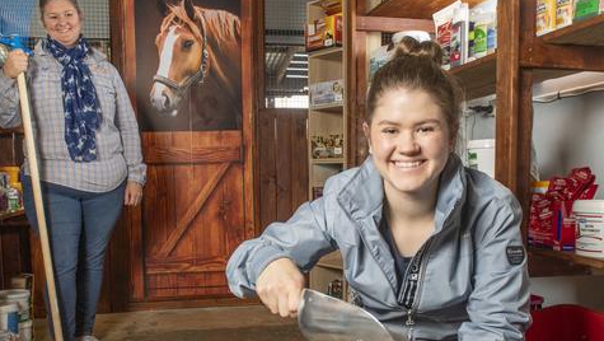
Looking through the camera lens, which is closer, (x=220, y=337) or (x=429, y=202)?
(x=429, y=202)

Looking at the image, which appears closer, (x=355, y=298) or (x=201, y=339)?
(x=355, y=298)

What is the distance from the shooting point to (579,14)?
1.28 metres

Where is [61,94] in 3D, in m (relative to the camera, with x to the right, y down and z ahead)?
(-0.98, -0.31, 2.28)

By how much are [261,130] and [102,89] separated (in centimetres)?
119

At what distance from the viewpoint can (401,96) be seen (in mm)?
1101

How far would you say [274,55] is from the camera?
345 centimetres

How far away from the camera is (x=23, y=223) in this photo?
9.60ft

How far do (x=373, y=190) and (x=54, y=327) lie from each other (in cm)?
168

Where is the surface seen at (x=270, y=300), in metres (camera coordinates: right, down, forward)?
(-0.06, 0.24, 1.03)

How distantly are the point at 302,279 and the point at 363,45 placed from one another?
171cm

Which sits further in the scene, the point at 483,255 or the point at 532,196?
the point at 532,196

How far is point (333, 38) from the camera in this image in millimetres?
2919

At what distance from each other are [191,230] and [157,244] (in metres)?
0.21

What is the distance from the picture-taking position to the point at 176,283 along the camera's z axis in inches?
131

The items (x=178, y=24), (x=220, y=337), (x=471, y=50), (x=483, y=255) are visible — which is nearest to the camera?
(x=483, y=255)

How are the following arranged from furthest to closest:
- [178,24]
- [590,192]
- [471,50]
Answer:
[178,24] > [471,50] > [590,192]

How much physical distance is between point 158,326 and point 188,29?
168 centimetres

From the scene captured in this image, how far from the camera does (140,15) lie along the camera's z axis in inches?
126

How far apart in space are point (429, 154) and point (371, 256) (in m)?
0.25

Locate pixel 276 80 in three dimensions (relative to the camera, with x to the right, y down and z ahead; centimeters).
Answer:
(-16, -55, 346)

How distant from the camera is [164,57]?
128 inches

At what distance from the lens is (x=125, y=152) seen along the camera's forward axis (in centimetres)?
248
